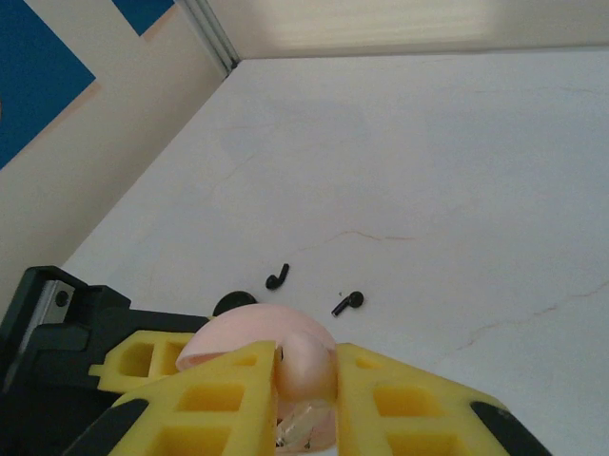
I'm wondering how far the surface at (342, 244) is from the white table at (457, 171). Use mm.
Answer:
139 mm.
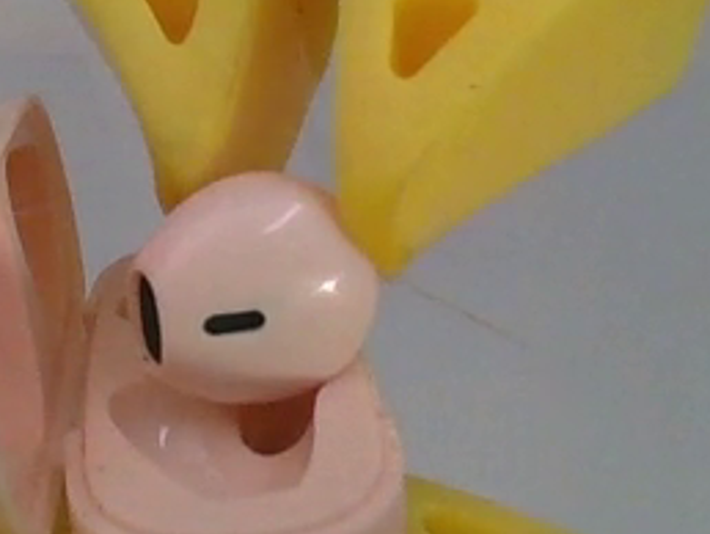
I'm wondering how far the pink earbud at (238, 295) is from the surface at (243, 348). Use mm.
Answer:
3 mm.
